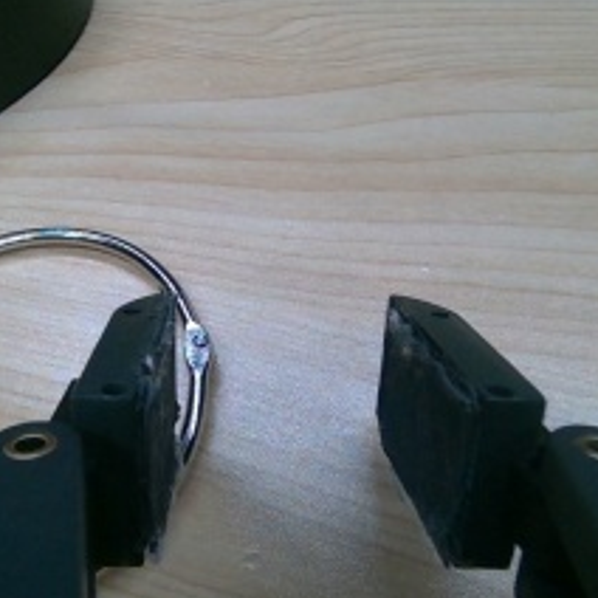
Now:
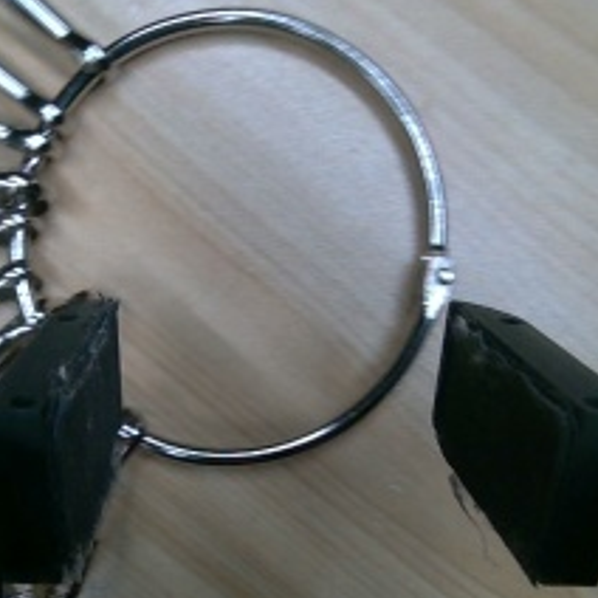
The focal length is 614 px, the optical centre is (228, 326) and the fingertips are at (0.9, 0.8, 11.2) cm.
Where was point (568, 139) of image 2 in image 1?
[280, 214]
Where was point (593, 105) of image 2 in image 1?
[289, 187]
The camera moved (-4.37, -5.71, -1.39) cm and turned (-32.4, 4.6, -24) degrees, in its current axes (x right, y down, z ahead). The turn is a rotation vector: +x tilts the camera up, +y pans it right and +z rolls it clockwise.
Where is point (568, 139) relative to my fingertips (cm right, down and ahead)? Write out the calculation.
Same point in image 1: (280, 214)
Lens distortion: small
With the camera's turn undone = (280, 214) rotated by (32.4, -4.6, 24) degrees = (381, -189)
Parallax in y = -189 - 139 = -328 px
Pixels from centre = -189 - 326 = -515 px
Depth = (focal length * move down - pixels from centre * move ahead) / parallax = (614 * (-5.71) - (-515) * (-1.39)) / (-328) = (-3505.94 - 715.85) / (-328) = -4221.79 / (-328) = 12.9 cm
Right of the camera = (x - centre x) * depth / focal length = (568 - 228) * 12.9 / 614 = 7.1 cm
Down from the camera = (y - centre y) * depth / focal length = (139 - 326) * 12.9 / 614 = -3.9 cm
From the fingertips = (right, down, depth) - fingertips = (7.1, -3.9, 12.9) - (0.9, 0.8, 11.2) = (6.2, -4.7, 1.7) cm
Would closing now pinch that exact spot? no
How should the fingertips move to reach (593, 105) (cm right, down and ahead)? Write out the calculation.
Same point in image 1: (289, 187)
Lens distortion: small
With the camera's turn undone = (289, 187) rotated by (32.4, -4.6, 24) degrees = (411, -225)
Parallax in y = -225 - 105 = -330 px
Pixels from centre = -225 - 326 = -551 px
Depth = (focal length * move down - pixels from centre * move ahead) / parallax = (614 * (-5.71) - (-551) * (-1.39)) / (-330) = (-3505.94 - 765.89) / (-330) = -4271.83 / (-330) = 12.9 cm
Right of the camera = (x - centre x) * depth / focal length = (593 - 228) * 12.9 / 614 = 7.7 cm
Down from the camera = (y - centre y) * depth / focal length = (105 - 326) * 12.9 / 614 = -4.6 cm
From the fingertips = (right, down, depth) - fingertips = (7.7, -4.6, 12.9) - (0.9, 0.8, 11.2) = (6.8, -5.4, 1.7) cm
Would closing now pinch that exact spot? no
